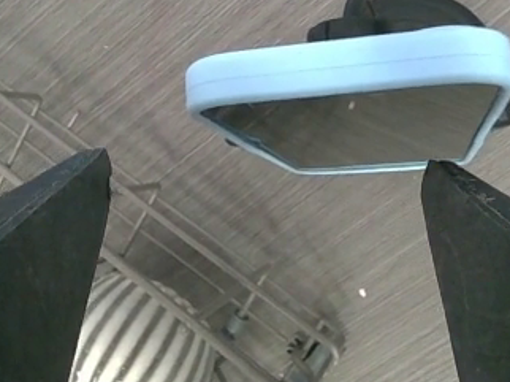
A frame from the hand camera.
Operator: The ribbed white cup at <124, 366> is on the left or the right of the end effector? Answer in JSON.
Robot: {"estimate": "left"}
